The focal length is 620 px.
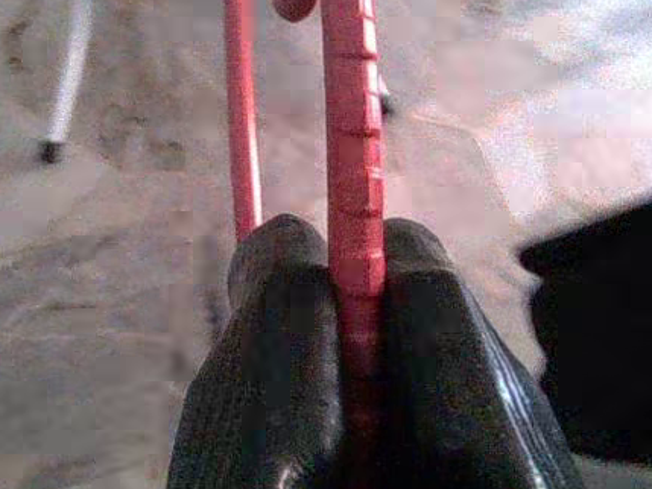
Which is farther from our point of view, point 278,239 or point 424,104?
point 424,104

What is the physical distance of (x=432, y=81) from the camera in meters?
0.950

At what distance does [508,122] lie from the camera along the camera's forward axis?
93.3cm

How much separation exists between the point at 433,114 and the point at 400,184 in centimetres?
13.3

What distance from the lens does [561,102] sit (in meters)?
0.953

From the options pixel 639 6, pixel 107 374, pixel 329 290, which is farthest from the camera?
pixel 639 6

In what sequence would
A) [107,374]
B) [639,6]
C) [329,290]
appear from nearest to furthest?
[329,290] < [107,374] < [639,6]

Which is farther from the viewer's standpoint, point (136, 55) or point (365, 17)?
point (136, 55)

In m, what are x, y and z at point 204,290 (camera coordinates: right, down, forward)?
(-0.159, 0.060, 0.805)

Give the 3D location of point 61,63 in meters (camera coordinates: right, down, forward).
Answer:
(-0.409, -0.280, 0.917)

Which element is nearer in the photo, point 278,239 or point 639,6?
point 278,239

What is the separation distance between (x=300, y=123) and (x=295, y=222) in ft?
2.752

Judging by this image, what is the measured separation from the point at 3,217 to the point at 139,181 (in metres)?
0.189

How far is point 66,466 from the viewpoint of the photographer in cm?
71.8

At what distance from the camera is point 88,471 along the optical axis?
0.718 meters

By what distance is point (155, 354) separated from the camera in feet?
2.541

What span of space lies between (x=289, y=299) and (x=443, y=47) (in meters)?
0.983

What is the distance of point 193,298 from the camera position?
31.53 inches

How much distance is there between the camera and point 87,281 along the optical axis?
31.47 inches

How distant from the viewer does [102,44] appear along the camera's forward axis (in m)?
0.936

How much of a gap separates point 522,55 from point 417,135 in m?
0.237

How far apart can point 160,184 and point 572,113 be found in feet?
2.042

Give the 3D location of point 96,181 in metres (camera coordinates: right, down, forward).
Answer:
(-0.322, -0.089, 0.847)
